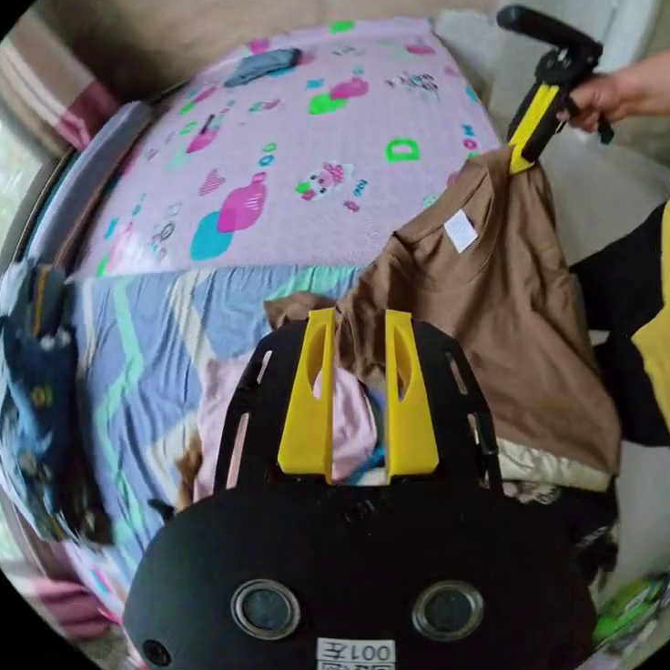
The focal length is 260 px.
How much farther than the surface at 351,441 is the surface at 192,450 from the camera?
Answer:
About 8.0 cm
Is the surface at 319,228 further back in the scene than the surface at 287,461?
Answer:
Yes
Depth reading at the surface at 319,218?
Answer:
About 50.6 cm
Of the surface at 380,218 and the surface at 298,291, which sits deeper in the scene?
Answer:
The surface at 380,218
